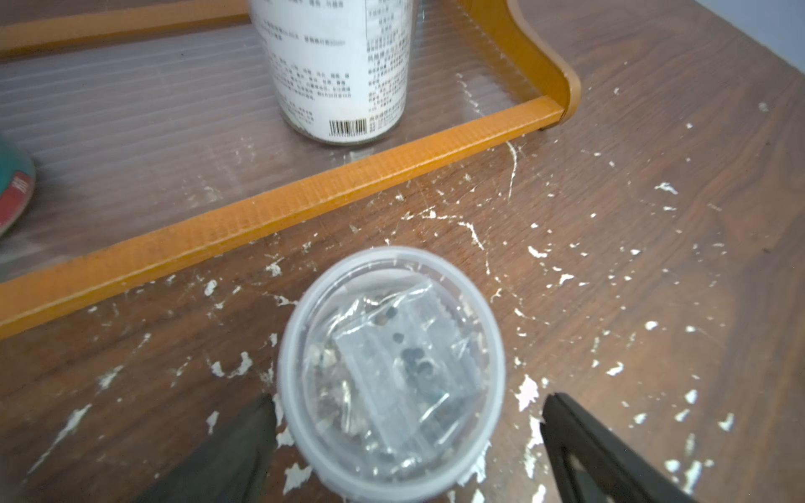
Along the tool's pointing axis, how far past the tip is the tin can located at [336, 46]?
8.6 cm

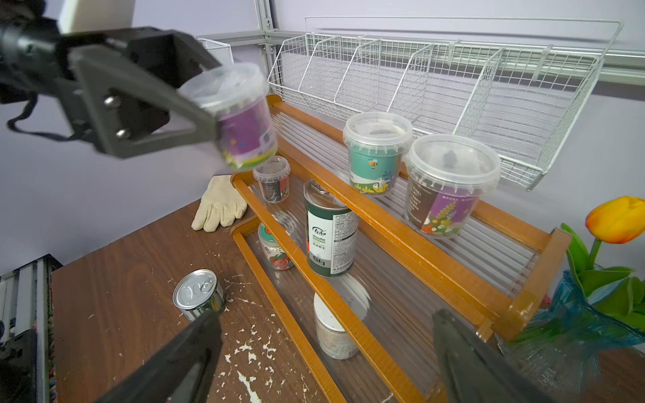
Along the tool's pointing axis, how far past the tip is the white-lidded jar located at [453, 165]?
10.2 cm

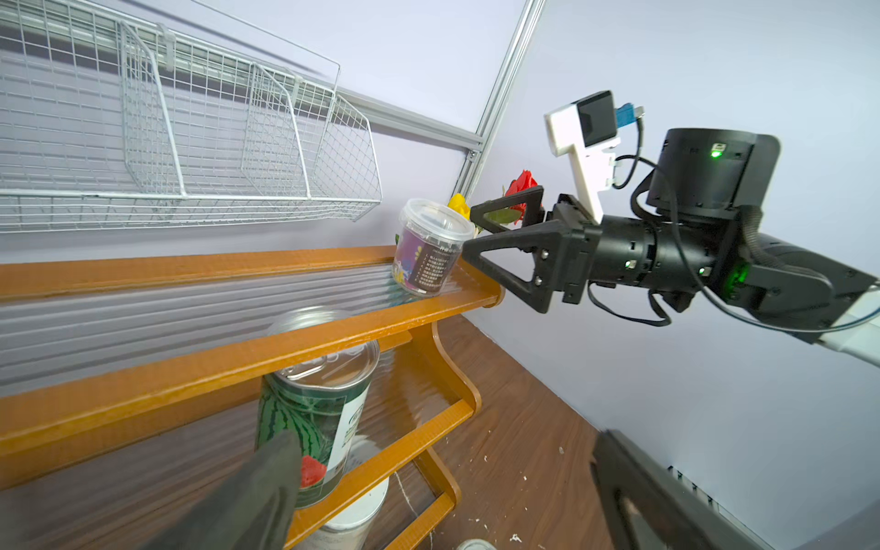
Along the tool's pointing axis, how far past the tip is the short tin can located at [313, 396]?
7.3 cm

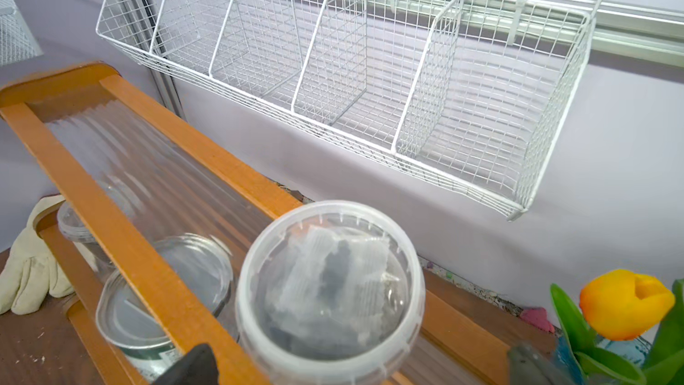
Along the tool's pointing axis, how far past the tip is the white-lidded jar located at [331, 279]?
2.2 cm

